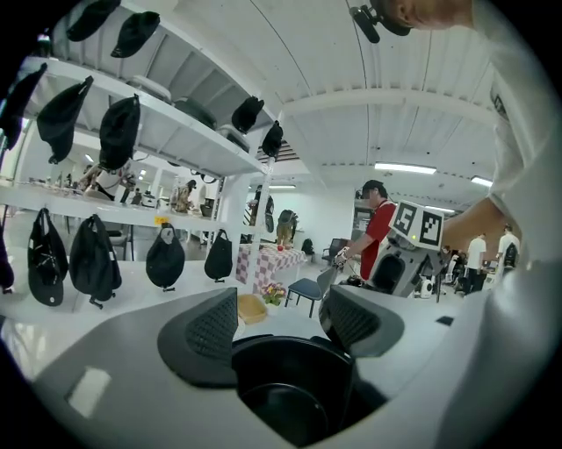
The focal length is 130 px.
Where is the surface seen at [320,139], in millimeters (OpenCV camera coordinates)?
(750, -1694, 2409)

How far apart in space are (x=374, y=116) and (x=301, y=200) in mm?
3480

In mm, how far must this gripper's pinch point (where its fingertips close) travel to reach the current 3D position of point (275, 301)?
517

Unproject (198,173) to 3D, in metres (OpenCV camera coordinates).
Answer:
(-0.757, -0.445, 1.037)

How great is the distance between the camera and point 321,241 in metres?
4.283

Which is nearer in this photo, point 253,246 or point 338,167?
point 253,246

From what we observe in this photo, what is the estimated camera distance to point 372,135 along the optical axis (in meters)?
1.848

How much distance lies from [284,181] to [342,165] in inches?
94.06

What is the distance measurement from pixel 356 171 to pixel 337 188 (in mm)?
1288

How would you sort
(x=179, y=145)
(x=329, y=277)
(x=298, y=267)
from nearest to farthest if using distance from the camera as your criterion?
(x=179, y=145), (x=329, y=277), (x=298, y=267)

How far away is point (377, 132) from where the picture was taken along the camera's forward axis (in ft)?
5.741

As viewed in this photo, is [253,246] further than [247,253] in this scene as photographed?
No

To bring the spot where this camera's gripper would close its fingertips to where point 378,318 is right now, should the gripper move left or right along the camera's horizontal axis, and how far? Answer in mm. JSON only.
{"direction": "right", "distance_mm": 33}

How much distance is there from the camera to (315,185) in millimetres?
4629

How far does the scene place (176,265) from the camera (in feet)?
1.325

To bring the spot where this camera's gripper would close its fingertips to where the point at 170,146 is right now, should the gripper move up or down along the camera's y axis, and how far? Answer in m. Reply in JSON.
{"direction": "up", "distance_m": 0.531}

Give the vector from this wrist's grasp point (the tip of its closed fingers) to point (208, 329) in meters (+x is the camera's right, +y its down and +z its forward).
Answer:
(-0.048, 0.005, -0.055)

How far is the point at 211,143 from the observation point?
1.835 feet

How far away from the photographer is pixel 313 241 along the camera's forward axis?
4391mm

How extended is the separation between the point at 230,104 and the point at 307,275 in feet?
10.985

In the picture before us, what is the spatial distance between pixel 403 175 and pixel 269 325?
4.171 m

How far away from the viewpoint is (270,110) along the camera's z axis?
1526mm

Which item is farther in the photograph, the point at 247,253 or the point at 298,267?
the point at 298,267

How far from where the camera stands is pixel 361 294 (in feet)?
0.208

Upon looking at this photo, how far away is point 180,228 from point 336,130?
8.791 ft

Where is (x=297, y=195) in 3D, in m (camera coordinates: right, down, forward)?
(0.515, -0.986, 4.837)

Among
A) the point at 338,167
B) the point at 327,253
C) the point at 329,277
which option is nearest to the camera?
the point at 329,277
